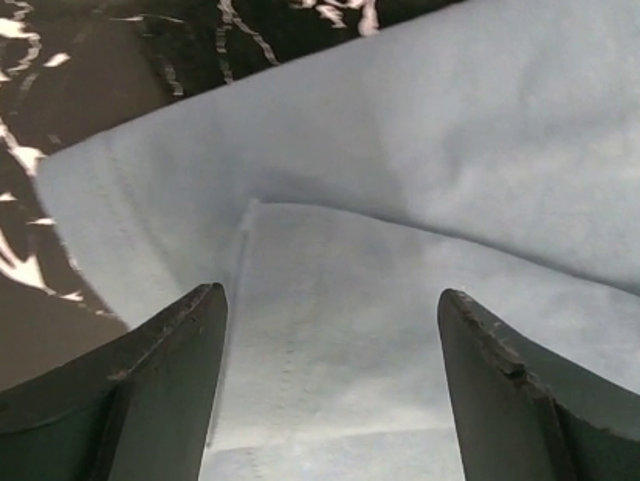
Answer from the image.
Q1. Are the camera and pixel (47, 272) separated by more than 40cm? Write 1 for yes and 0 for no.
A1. 0

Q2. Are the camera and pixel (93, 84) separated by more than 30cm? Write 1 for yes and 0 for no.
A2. 0

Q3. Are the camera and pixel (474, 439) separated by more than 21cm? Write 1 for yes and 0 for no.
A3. 0

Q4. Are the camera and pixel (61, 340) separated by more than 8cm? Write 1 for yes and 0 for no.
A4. 1

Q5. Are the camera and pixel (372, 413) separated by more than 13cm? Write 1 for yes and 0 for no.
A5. 1

